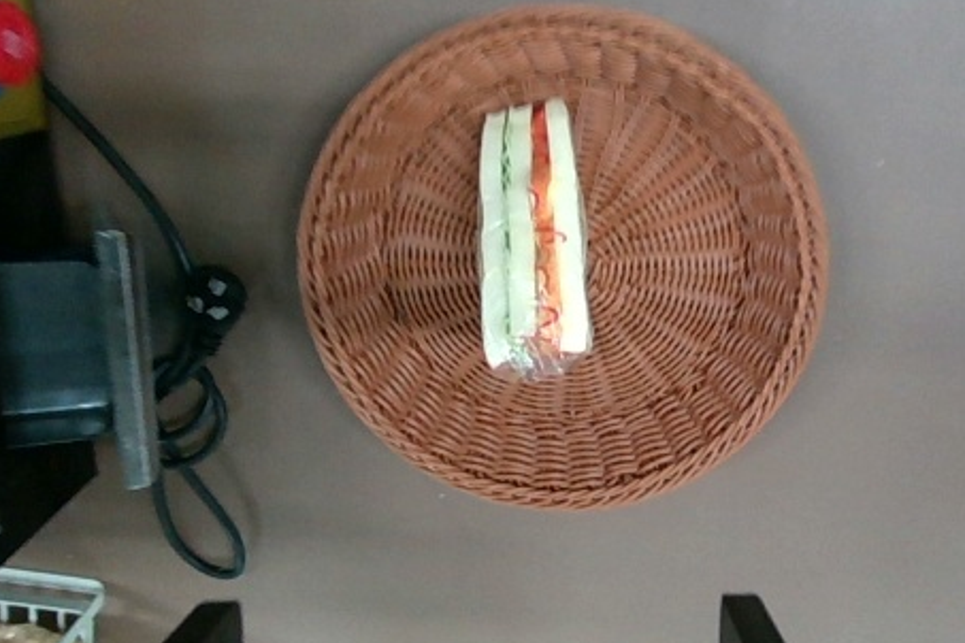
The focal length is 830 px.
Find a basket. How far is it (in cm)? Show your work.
Position in the image: (701, 262)
Edge pixels: (299, 258), (825, 258)
Size in pixels = 825 - 299 = 526 px
Physical size ≈ 29.0 cm
Depth = focal length × physical size / size in pixels = 830 × 29.0 / 526 = 45.8 cm
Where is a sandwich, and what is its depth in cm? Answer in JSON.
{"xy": [533, 233], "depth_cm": 41.2}
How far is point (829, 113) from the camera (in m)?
0.484
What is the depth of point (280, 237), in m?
0.505
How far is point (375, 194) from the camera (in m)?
0.479
